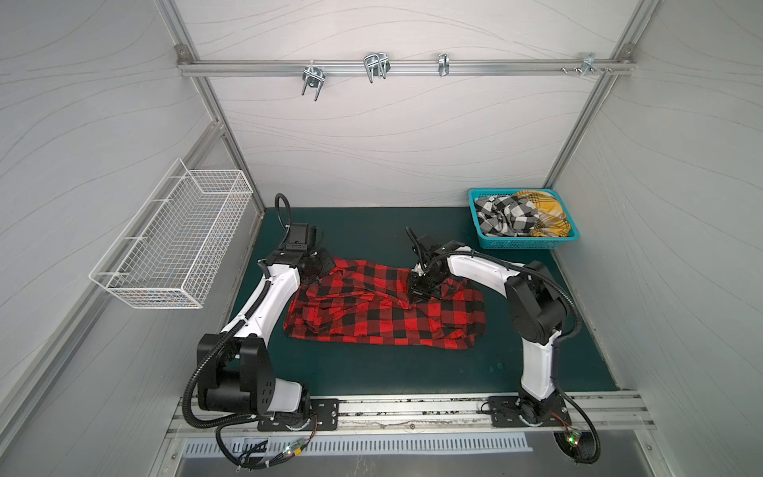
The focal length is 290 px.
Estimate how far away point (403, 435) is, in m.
0.730
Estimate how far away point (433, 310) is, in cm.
93.2
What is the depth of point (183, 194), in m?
0.760
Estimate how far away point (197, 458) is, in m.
0.698
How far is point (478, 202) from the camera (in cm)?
116.4
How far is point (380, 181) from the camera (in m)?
1.159
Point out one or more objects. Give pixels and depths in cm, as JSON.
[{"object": "black white checked shirt", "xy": [499, 215], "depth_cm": 111.6}, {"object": "teal plastic basket", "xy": [520, 219], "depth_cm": 106.1}, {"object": "right base cable", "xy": [577, 460], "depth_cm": 68.6}, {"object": "white vent strip", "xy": [254, 449], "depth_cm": 71.9}, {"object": "white wire basket", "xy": [171, 254], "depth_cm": 69.7}, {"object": "yellow plaid shirt", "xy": [552, 220], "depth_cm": 105.3}]
